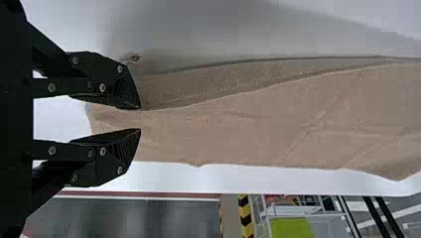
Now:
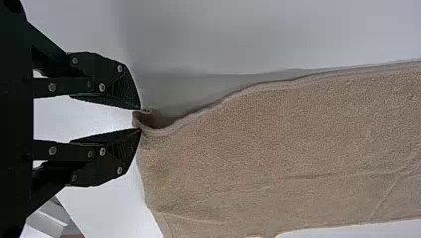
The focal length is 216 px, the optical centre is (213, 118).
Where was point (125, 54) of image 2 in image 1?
out of view
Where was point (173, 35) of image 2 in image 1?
out of view
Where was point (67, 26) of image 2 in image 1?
out of view
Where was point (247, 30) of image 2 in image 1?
out of view
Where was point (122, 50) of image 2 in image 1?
out of view
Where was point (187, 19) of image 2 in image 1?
out of view
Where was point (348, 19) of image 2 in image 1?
out of view
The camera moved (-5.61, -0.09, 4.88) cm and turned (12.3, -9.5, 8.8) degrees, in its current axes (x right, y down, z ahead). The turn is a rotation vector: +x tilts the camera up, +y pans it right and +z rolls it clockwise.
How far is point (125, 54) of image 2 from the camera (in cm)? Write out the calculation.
In image 1: out of view, so can't triangulate
Estimated depth ≈ 18.6 cm
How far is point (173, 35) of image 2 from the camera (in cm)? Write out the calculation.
In image 1: out of view, so can't triangulate
Estimated depth ≈ 17.9 cm
